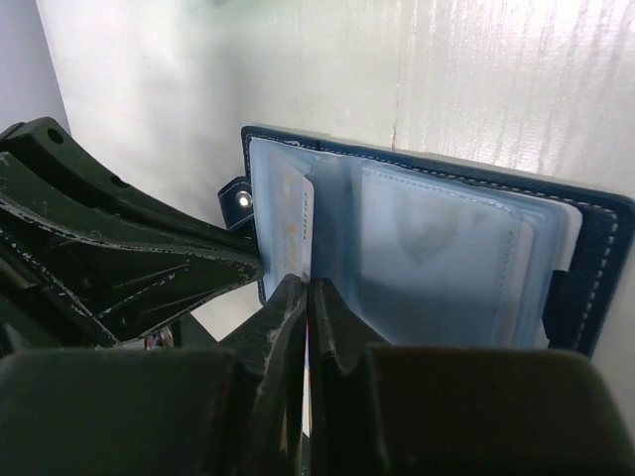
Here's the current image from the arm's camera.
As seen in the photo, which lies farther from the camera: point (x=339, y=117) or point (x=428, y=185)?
point (x=339, y=117)
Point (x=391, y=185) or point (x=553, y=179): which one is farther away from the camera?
point (x=391, y=185)
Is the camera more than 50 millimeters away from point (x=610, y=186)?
yes
